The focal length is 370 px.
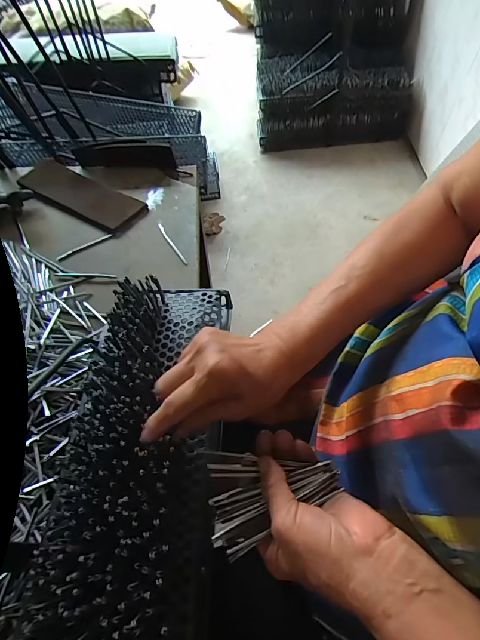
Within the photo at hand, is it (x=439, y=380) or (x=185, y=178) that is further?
(x=185, y=178)

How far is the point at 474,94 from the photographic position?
110.6 cm

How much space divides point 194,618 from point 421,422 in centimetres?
23.8

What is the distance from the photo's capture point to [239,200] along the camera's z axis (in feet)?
4.637

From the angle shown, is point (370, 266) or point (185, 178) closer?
point (370, 266)

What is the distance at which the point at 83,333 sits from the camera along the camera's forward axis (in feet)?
1.761

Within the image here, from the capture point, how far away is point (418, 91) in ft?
4.528

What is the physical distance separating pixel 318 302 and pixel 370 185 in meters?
1.243

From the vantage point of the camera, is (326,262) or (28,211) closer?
(28,211)

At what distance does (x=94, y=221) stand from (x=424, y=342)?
0.571 metres

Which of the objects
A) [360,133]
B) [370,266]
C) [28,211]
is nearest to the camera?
[370,266]

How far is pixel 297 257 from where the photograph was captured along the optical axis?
1.248 m

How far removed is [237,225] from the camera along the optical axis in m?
1.333

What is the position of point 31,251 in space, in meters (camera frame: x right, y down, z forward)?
(-0.356, -0.117, 0.624)

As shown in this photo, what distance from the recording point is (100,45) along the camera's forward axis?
116.1cm

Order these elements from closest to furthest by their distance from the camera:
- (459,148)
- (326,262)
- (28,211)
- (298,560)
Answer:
1. (298,560)
2. (28,211)
3. (459,148)
4. (326,262)

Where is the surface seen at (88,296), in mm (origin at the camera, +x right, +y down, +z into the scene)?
(-235, -37, 567)

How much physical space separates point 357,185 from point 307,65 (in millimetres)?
520

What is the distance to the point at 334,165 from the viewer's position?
4.935 ft

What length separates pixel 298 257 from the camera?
124.8cm

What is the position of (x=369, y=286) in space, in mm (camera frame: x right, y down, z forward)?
(114, -29, 321)

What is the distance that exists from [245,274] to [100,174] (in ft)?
1.920

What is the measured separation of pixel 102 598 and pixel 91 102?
44.61 inches
